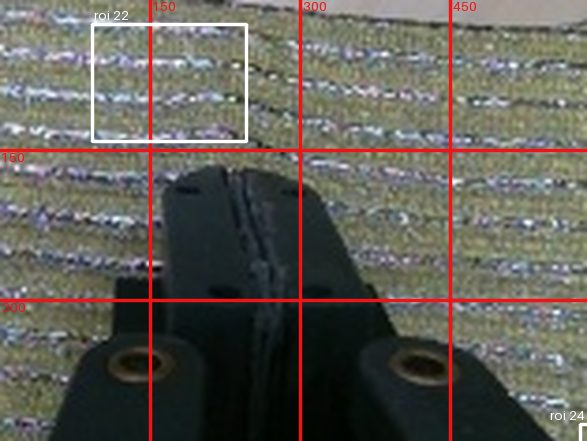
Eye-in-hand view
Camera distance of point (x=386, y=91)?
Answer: 129 mm
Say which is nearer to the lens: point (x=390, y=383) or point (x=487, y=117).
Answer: point (x=390, y=383)
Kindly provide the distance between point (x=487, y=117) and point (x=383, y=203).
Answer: 23 mm
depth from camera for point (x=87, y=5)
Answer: 130 mm
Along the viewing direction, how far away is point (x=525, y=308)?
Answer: 113 mm
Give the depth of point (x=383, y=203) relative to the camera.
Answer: 119 mm
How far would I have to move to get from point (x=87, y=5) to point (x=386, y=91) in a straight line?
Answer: 50 mm
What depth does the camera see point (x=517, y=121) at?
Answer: 128 mm
